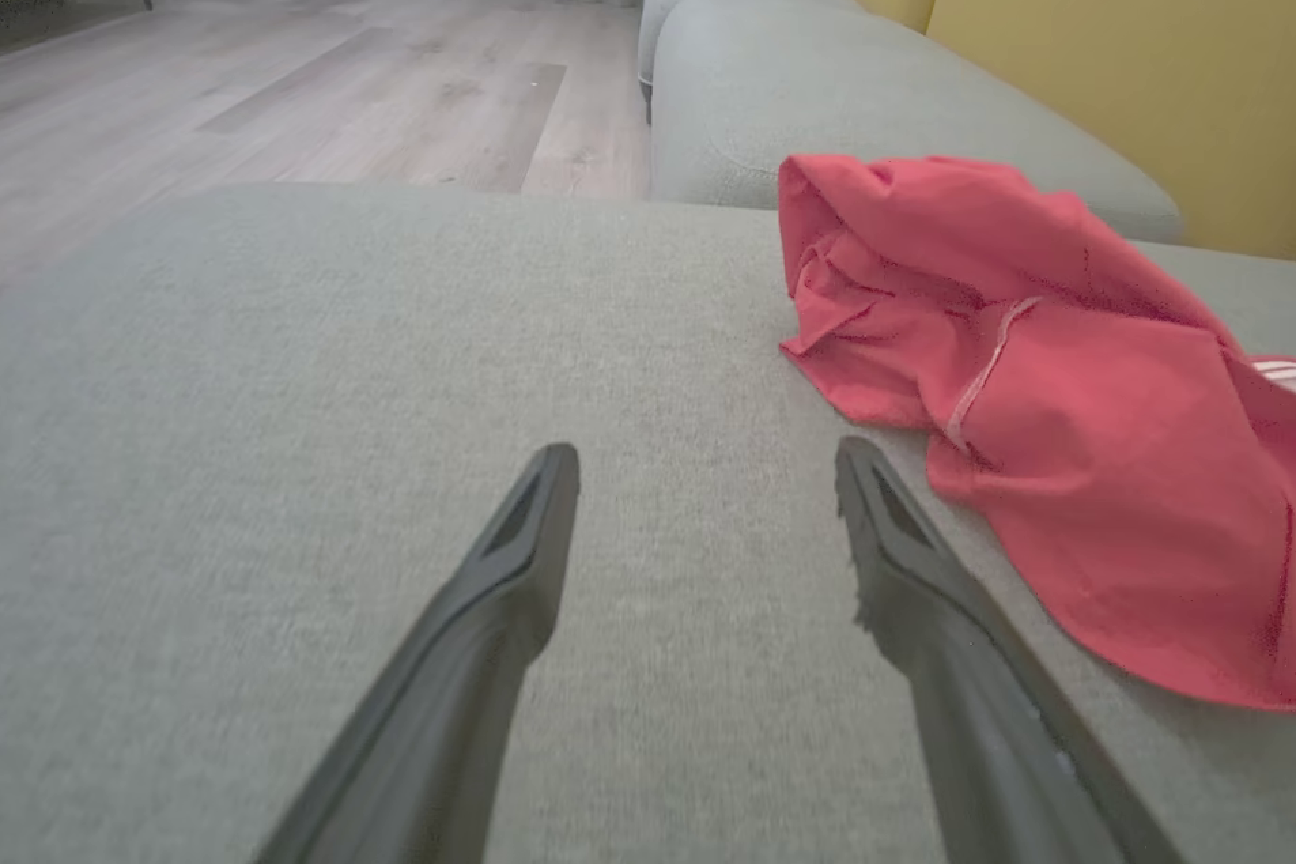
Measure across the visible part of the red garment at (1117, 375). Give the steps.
Physical span ≈ 9.5 cm
Edges: (996, 534), (1185, 287)
Span in pixels = √((1185 - 996)² + (534 - 287)²) = 311 px
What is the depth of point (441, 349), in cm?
27.7
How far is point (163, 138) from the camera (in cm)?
139.4
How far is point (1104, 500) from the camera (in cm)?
19.1
